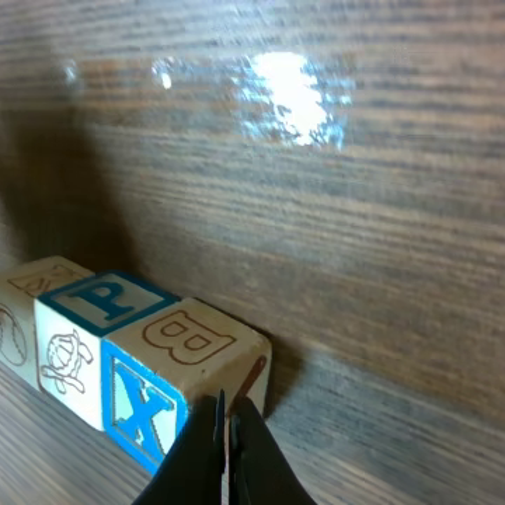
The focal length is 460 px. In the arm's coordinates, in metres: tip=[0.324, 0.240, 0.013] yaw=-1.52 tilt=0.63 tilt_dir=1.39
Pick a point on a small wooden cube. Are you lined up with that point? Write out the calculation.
Small wooden cube: pixel (188, 352)
Going straight down, the gripper lands at: (275, 373)
Gap right in the picture ≈ -0.014 m
Gap up in the picture ≈ 0.008 m
Picture right, in the arm's axes = (cos(yaw), sin(yaw)) = (cos(-1.52), sin(-1.52)) = (0.051, -0.999)
Picture up, in the arm's axes = (-sin(yaw), cos(yaw)) = (0.999, 0.051)
Move = gap right · picture right + gap up · picture up = -0.014 · (0.051, -0.999) + 0.008 · (0.999, 0.051) = (0.007, 0.014) m
Target = tip + move = (0.324, 0.240) + (0.007, 0.014) = (0.331, 0.254) m
Length of the move = √(0.007² + 0.014²) = 0.016 m
Lined up (within 0.02 m)? 0.016 < 0.02, so yes
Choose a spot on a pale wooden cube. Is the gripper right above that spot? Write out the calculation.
Pale wooden cube: pixel (13, 286)
Going straight down, the gripper lands at: (275, 373)
Gap right in the picture ≈ -0.078 m
Gap up in the picture ≈ 0.011 m
Picture right, in the arm's axes = (cos(yaw), sin(yaw)) = (cos(-1.52), sin(-1.52)) = (0.051, -0.999)
Picture up, in the arm's axes = (-sin(yaw), cos(yaw)) = (0.999, 0.051)
Move = gap right · picture right + gap up · picture up = -0.078 · (0.051, -0.999) + 0.011 · (0.999, 0.051) = (0.007, 0.078) m
Target = tip + move = (0.324, 0.240) + (0.007, 0.078) = (0.331, 0.318) m
Length of the move = √(0.007² + 0.078²) = 0.078 m
Lined up (within 0.02 m)? 0.078 ≥ 0.02, so no
